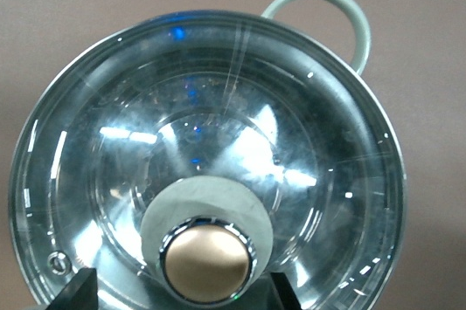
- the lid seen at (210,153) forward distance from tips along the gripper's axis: 6.6 cm
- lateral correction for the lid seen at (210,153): right by 1.4 cm
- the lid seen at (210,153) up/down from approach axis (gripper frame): up by 6.5 cm
